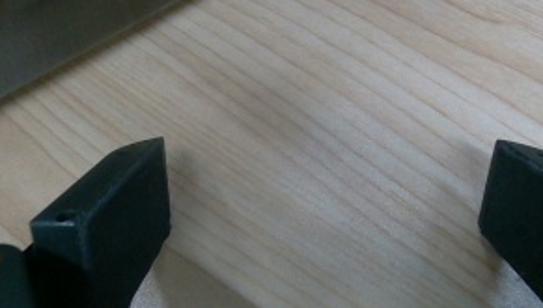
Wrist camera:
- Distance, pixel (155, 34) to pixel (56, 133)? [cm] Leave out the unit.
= 4.3
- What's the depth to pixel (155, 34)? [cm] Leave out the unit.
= 13.2
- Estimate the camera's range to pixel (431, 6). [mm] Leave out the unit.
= 133
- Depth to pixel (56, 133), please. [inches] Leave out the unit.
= 4.6
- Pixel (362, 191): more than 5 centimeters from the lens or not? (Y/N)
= Y
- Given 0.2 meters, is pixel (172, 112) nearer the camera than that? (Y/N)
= Y
